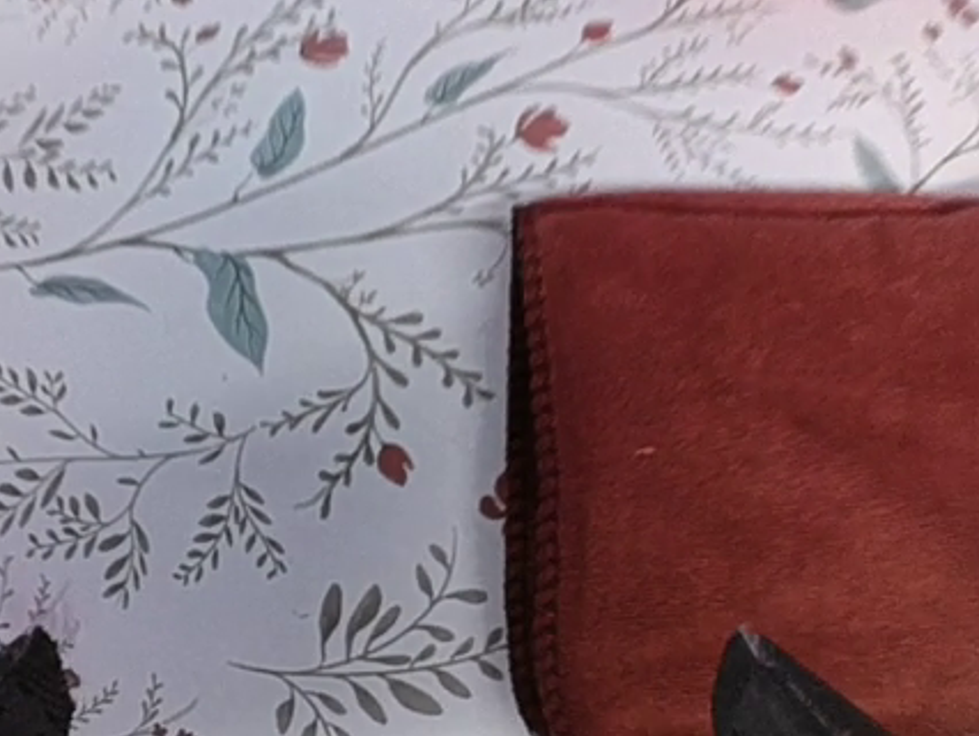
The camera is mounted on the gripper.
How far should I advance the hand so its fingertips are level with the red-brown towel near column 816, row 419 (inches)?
2.9 in

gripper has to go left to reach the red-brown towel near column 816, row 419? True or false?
False

